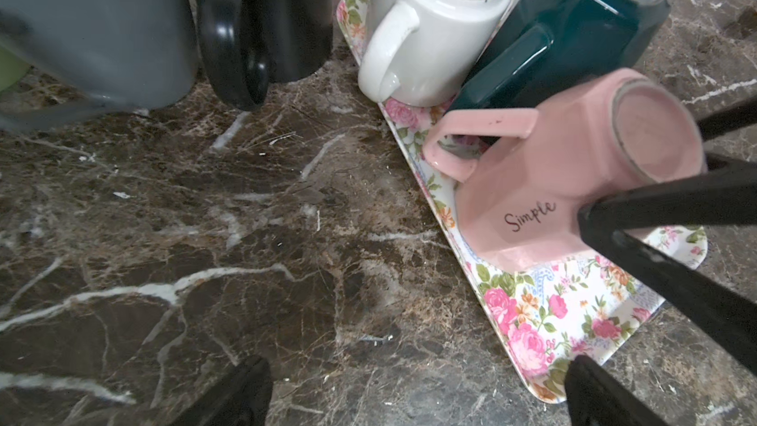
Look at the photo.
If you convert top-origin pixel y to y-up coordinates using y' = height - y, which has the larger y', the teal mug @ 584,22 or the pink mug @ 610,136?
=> the teal mug
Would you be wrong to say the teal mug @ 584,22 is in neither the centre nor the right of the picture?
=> yes
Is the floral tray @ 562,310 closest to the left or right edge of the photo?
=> right
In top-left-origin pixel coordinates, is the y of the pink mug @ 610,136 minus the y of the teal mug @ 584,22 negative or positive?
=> positive
